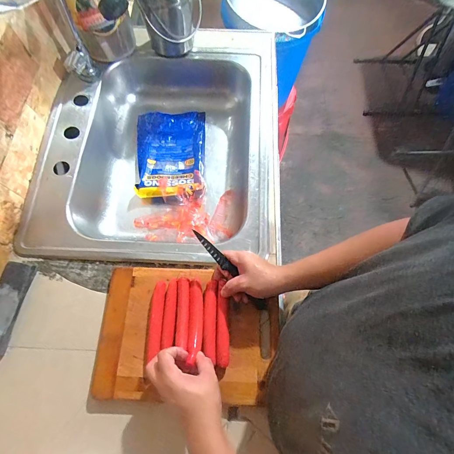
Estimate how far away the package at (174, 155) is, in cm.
80.5
